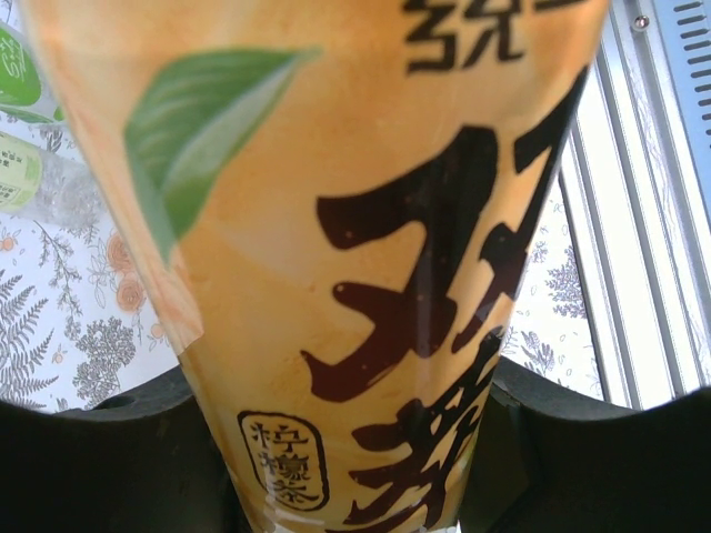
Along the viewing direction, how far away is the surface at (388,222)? roughly 4.9 cm
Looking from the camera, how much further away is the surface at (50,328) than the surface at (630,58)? roughly 6.7 cm
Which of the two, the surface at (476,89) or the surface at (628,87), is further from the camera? the surface at (628,87)
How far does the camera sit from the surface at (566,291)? roughly 32.2 cm
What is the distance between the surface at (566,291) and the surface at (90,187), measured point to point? roughly 42.4 cm
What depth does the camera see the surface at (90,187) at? roughly 40.6 cm
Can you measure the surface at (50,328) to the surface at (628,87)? roughly 53.1 cm
